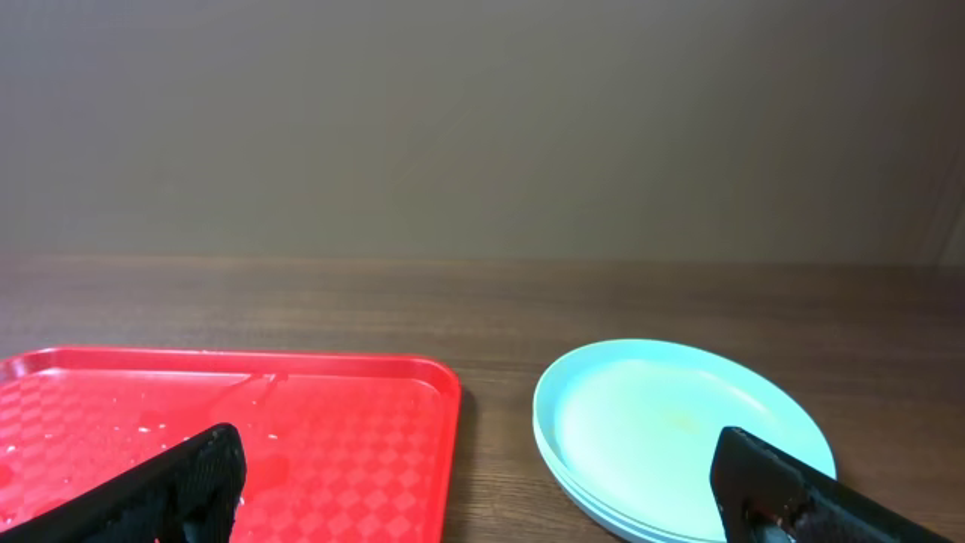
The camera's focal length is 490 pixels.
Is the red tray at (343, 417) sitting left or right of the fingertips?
Left
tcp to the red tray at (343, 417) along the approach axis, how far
0.22m
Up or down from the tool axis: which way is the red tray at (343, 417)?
Down
